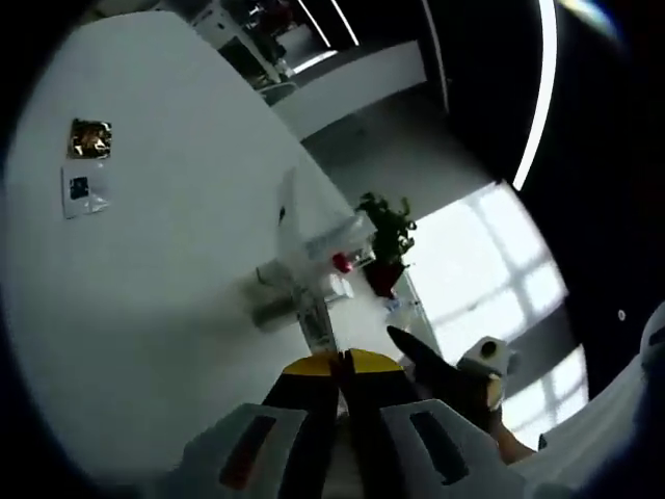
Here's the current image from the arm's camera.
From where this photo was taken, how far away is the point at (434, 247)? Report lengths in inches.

94.3 in

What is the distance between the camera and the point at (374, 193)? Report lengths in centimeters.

285.9 cm

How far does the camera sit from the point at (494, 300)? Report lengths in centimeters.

194.6 cm

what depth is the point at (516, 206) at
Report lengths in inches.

80.8 in

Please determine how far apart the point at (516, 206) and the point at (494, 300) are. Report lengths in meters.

1.239 m

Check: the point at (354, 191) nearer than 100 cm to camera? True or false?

false

